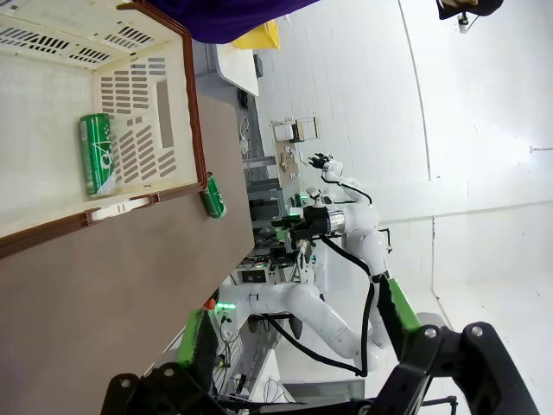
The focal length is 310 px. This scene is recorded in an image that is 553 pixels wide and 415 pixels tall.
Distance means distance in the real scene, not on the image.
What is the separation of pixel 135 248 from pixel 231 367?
87.9 cm

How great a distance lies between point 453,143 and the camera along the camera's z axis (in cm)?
386.9

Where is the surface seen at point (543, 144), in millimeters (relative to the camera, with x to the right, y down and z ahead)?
(4056, -1039, 3421)

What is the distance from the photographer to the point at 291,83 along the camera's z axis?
4254 millimetres

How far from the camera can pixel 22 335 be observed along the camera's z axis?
0.963 ft

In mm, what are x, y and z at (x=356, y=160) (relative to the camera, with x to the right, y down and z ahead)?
(1134, -751, 4314)

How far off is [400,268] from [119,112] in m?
4.72

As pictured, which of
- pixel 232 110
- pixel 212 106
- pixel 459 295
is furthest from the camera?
pixel 459 295

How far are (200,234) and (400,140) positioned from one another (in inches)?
154.03

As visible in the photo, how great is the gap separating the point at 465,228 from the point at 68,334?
4.89 meters

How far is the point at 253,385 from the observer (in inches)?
53.40

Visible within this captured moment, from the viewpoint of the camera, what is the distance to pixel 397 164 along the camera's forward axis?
4.18 m

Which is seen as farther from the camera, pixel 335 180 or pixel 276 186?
pixel 276 186

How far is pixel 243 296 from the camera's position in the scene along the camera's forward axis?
115.9 cm

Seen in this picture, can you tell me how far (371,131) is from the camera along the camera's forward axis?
4.15 metres

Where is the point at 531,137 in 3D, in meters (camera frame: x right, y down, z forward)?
(3.810, -1.125, 3.468)

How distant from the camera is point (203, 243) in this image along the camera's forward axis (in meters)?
0.87

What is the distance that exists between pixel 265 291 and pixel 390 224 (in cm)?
368.1

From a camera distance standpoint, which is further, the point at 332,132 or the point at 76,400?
the point at 332,132

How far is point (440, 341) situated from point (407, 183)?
14.799 ft

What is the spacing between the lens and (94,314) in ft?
1.44

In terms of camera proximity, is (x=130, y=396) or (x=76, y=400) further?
(x=76, y=400)

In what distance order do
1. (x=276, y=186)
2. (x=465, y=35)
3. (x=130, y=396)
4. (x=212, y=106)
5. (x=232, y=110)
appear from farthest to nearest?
(x=465, y=35) > (x=276, y=186) > (x=232, y=110) > (x=212, y=106) > (x=130, y=396)
